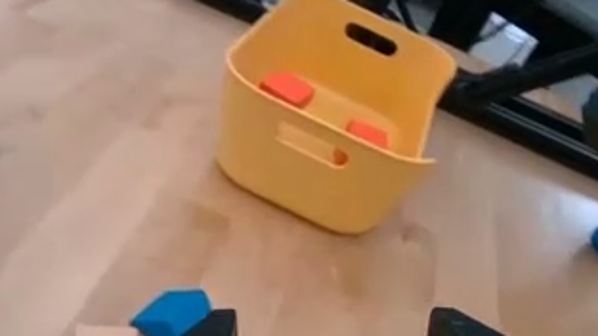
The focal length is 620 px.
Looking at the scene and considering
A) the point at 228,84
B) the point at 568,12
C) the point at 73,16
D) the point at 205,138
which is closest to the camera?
the point at 228,84

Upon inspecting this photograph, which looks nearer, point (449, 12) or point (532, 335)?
point (532, 335)

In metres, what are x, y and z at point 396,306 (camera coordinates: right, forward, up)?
(0.059, 0.375, -0.085)

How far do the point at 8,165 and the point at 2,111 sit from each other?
0.051 meters

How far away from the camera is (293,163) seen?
382 mm

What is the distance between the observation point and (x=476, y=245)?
1.499 feet

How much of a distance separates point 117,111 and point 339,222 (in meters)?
0.170

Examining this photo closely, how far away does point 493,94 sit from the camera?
2.012 feet

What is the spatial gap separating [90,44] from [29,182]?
16.8 centimetres

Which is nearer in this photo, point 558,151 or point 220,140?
point 220,140

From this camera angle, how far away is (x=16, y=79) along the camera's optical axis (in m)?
0.414

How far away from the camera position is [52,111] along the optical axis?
400 millimetres

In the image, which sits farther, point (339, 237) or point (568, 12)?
point (568, 12)

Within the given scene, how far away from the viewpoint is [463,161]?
0.550 m

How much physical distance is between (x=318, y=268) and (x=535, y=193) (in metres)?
0.267

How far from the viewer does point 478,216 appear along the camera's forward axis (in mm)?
489

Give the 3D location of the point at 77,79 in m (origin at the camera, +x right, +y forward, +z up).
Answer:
(-0.156, 0.437, 0.062)

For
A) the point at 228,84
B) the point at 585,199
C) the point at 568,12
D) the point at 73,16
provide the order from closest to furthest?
the point at 228,84 < the point at 73,16 < the point at 585,199 < the point at 568,12

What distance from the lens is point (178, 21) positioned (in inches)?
21.95

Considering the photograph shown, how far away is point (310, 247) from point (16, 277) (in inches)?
6.90

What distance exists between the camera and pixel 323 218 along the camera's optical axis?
39.7cm

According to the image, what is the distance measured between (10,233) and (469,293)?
11.23 inches

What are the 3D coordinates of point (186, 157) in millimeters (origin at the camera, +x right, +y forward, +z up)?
(-76, 414, 6)
